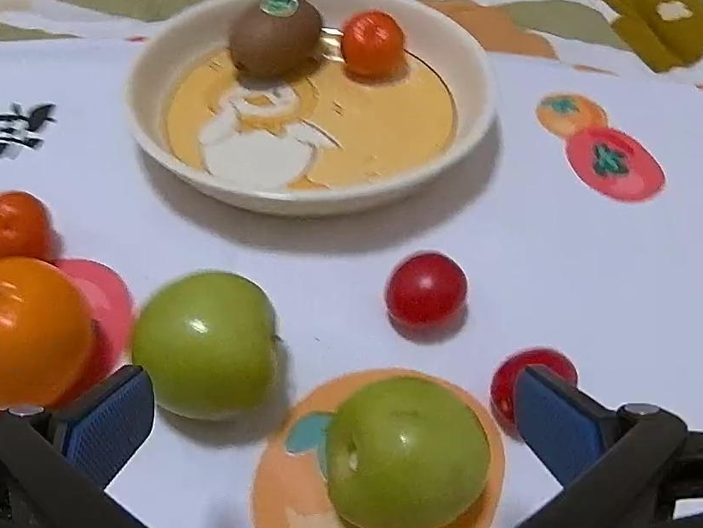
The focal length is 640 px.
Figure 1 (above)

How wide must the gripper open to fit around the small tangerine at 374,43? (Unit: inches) About 1.4 inches.
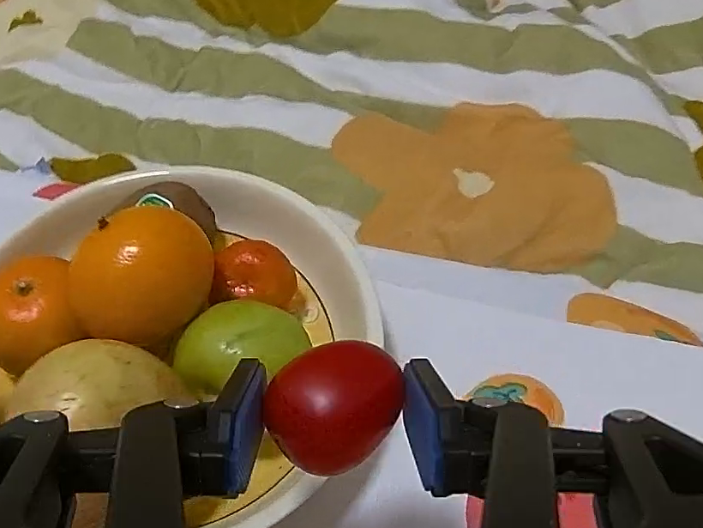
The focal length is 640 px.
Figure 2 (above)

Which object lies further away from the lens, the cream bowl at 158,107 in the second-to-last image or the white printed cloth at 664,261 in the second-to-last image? The cream bowl.
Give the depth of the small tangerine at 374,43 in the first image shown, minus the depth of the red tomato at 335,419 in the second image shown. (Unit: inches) 8.7 inches.
